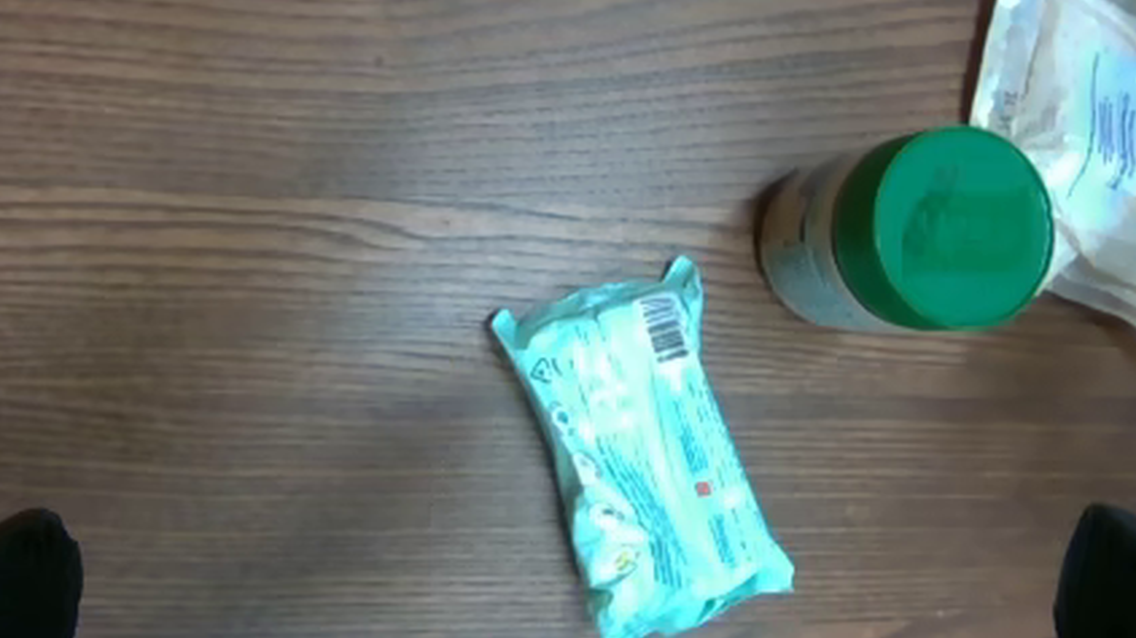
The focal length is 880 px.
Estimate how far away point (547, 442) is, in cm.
33.0
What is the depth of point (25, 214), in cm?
30.2
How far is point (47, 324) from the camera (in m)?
0.30
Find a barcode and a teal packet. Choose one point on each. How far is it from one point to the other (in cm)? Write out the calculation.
Barcode: at (663, 332), depth: about 31.8 cm
Teal packet: at (677, 547), depth: about 30.9 cm
Gap across the image: about 7.6 cm
Depth gap = 31.8 - 30.9 = 0.9 cm
Distance = sqrt(gap across the image^2 + depth gap^2) = sqrt(7.6^2 + 0.9^2) = 7.7 cm
